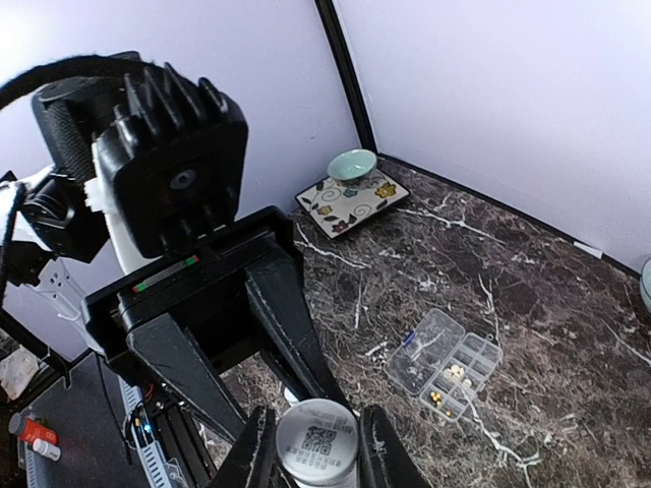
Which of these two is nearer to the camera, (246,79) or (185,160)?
(185,160)

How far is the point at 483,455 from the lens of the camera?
0.36 m

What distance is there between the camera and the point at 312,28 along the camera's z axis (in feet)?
2.35

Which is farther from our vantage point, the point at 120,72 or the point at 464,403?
the point at 464,403

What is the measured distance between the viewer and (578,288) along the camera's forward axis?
18.13 inches

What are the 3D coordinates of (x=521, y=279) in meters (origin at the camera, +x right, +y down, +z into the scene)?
(0.345, 0.057, 0.515)

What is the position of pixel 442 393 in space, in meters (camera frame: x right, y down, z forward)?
(0.177, 0.207, 0.434)

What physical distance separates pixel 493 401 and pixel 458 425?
60mm

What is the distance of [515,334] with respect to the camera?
45.6 cm

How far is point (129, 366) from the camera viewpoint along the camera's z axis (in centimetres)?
13.3

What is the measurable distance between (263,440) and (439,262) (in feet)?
1.89

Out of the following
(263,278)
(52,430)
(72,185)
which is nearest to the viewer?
(263,278)

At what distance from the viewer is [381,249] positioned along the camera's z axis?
669mm

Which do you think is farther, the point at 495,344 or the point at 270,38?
the point at 270,38

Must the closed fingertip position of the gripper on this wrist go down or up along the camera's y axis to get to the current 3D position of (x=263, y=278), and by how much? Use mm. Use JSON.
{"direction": "up", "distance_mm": 39}

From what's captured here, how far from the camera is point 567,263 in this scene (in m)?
0.50

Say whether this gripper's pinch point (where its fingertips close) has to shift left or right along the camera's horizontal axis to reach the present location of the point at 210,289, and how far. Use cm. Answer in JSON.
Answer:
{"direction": "left", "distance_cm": 4.1}

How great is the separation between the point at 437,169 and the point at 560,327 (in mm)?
477

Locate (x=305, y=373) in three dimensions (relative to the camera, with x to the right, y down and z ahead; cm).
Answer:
(-0.4, 4.6, 11.9)

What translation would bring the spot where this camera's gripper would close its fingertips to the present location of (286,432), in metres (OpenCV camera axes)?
(-0.009, 0.002, -0.003)

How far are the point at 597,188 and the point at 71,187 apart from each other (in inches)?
26.85

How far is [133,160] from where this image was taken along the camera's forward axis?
63mm

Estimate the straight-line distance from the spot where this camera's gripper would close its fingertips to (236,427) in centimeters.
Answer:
2.8

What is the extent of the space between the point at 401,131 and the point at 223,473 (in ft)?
2.81

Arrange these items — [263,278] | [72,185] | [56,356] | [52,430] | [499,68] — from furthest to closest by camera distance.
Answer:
[56,356] > [52,430] > [499,68] > [72,185] > [263,278]

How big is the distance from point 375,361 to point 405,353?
0.05 meters

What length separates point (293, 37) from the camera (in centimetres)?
70.1
